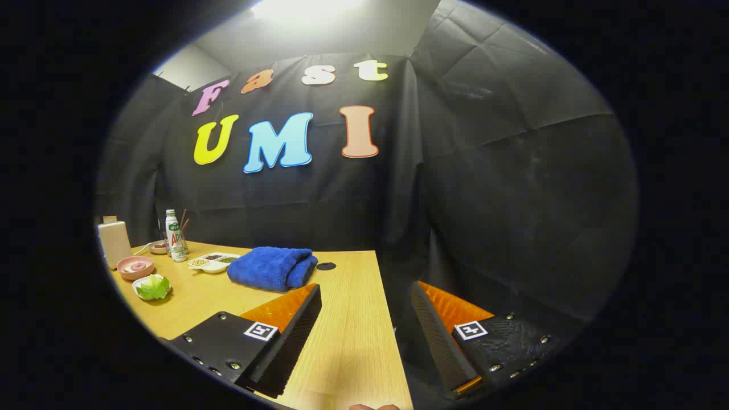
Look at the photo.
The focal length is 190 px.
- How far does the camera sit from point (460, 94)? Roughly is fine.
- 40cm
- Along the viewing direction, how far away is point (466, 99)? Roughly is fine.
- 41cm
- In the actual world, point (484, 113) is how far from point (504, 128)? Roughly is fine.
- 8cm
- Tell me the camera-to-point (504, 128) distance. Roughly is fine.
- 42cm
